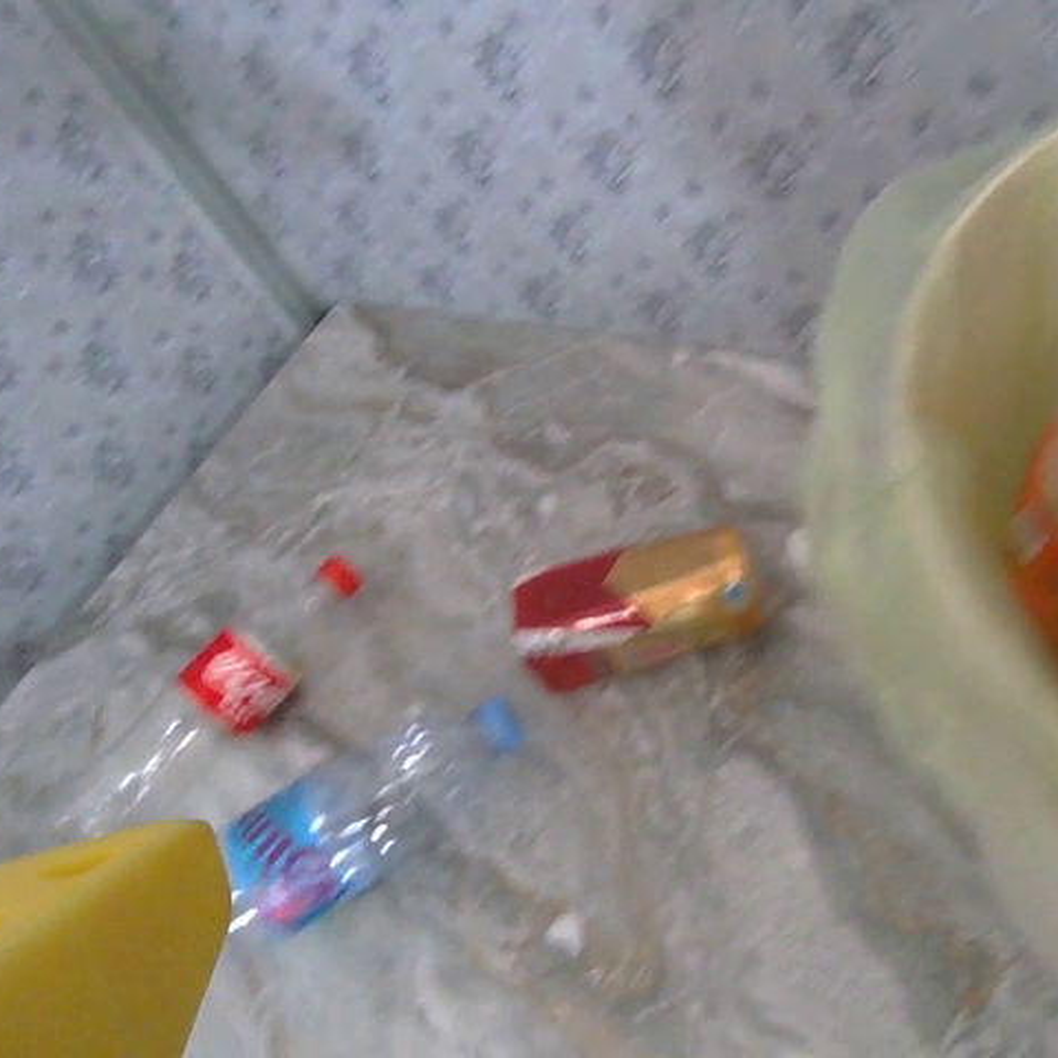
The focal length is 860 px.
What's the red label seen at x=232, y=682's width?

0.059 m.

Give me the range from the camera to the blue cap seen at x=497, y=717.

0.484 m.

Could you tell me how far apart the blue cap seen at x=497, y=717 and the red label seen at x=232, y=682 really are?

0.188 m.

